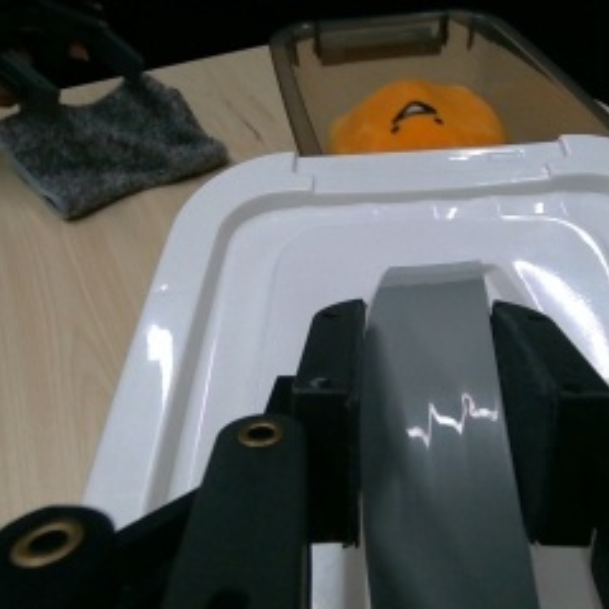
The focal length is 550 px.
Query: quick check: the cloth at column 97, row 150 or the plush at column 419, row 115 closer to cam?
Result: plush
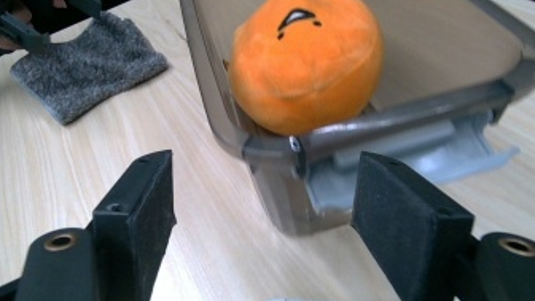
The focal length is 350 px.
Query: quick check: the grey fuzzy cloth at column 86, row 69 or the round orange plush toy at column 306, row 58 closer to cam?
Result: round orange plush toy
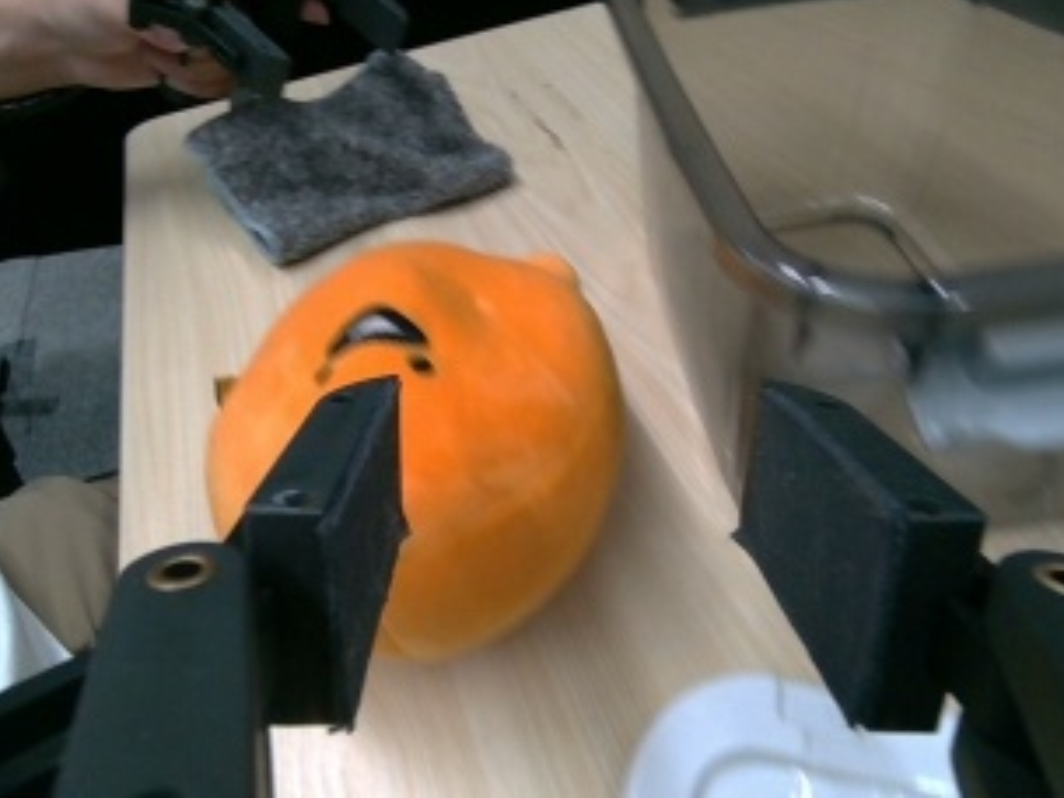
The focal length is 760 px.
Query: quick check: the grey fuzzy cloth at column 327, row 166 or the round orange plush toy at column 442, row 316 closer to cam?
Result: round orange plush toy
